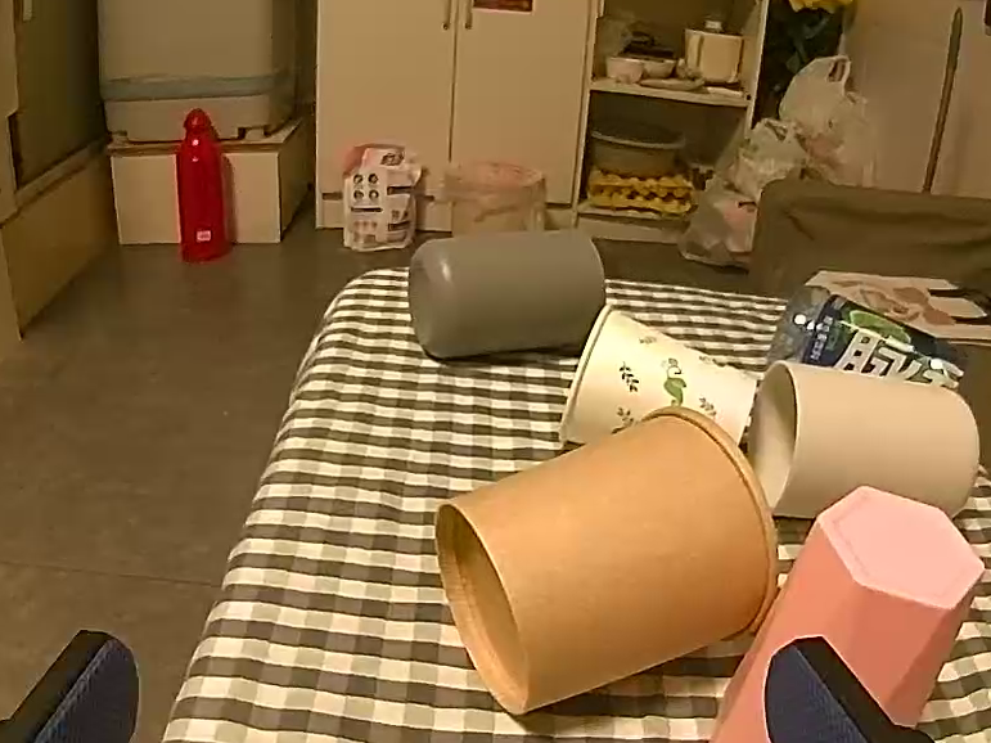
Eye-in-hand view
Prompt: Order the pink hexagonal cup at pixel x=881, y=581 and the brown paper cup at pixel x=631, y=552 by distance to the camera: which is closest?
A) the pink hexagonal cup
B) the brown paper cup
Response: A

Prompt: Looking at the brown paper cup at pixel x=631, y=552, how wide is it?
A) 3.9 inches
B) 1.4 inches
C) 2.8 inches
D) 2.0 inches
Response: C

